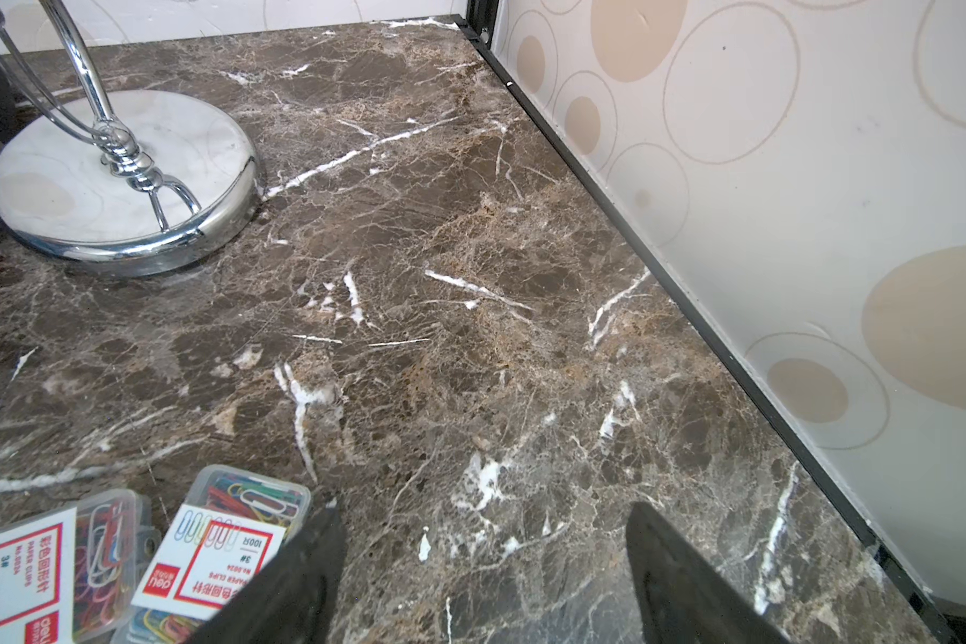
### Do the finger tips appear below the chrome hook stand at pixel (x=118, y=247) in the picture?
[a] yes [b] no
[a]

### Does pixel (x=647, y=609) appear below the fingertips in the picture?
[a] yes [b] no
[a]

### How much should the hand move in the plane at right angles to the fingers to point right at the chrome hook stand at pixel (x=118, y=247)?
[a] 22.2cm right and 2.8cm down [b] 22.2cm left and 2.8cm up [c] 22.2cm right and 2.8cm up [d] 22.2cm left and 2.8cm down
[b]

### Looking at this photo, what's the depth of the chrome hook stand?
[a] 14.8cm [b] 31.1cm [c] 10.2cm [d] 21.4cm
[d]

